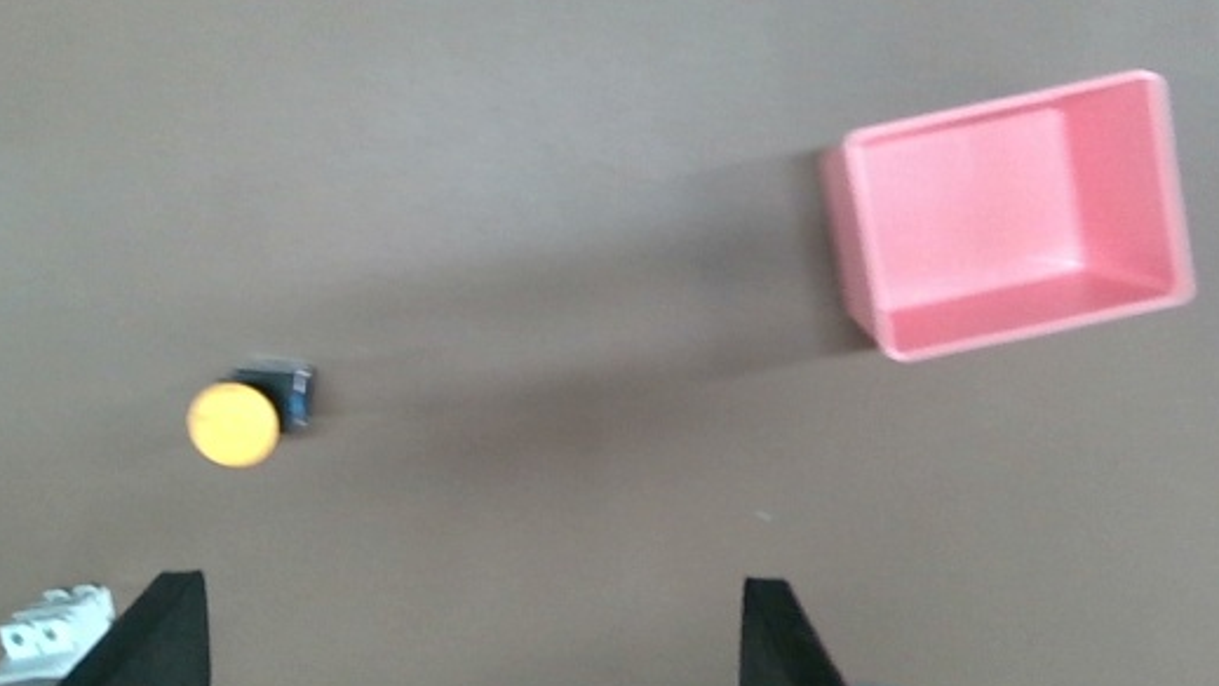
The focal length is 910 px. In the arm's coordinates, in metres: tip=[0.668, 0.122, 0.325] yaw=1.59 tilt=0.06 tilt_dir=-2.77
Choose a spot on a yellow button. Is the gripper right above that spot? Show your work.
Yellow button: at (233, 419)
Where the gripper would land: (530, 343)
Error right in the picture ~ -0.134 m
Error up in the picture ~ -0.022 m
Picture right, in the arm's axes = (cos(yaw), sin(yaw)) = (cos(1.59), sin(1.59)) = (-0.019, 1.000)
Picture up, in the arm's axes = (-sin(yaw), cos(yaw)) = (-1.000, -0.019)
Move = error right * picture right + error up * picture up = -0.134 * (-0.019, 1.000) + (-0.022) * (-1.000, -0.019) = (0.025, -0.134) m
Target = tip + move = (0.668, 0.122) + (0.025, -0.134) = (0.693, -0.012) m
Distance to move = sqrt(0.025**2 + (-0.134)**2) = 0.136 m
Lined up (within 0.02 m)? 0.136 >= 0.02, so no
